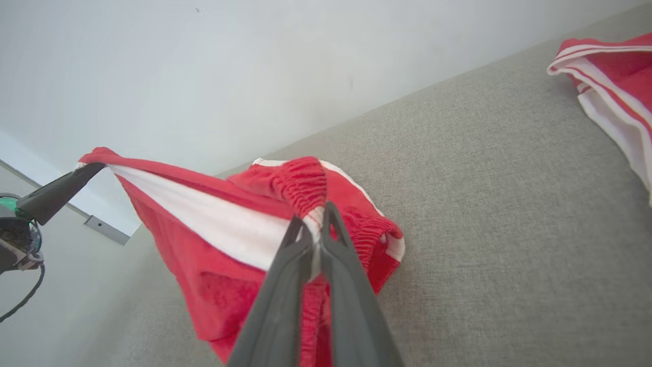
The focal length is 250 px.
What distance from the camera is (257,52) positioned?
47.9 centimetres

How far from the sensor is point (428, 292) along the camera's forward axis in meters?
0.15

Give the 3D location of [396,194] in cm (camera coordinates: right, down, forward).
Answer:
(6.0, -0.7, 21.7)

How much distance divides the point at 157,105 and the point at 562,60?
2.478 ft

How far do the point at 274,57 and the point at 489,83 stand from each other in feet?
1.26

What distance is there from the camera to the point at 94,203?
106.5 cm

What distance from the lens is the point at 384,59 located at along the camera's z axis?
44.5cm

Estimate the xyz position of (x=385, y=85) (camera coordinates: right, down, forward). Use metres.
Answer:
(0.112, -0.225, 0.476)

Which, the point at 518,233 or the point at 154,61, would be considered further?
the point at 154,61

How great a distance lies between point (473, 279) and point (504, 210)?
52 mm

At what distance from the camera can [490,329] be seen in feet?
0.42

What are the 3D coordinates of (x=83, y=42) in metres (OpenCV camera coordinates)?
(-0.553, -0.364, 0.531)

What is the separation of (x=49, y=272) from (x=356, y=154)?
132.7 cm

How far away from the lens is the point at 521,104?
213 mm

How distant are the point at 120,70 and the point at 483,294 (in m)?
0.80

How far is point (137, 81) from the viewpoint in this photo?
0.57 meters

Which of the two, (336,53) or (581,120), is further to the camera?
(336,53)

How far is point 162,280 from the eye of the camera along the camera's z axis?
330 millimetres

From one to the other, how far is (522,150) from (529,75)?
0.11 metres

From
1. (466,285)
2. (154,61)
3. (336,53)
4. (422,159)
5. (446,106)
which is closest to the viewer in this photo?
(466,285)

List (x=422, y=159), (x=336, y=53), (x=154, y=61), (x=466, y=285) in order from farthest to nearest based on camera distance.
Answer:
1. (x=154, y=61)
2. (x=336, y=53)
3. (x=422, y=159)
4. (x=466, y=285)

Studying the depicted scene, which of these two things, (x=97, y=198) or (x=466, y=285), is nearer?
(x=466, y=285)

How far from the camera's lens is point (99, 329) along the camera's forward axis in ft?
1.15
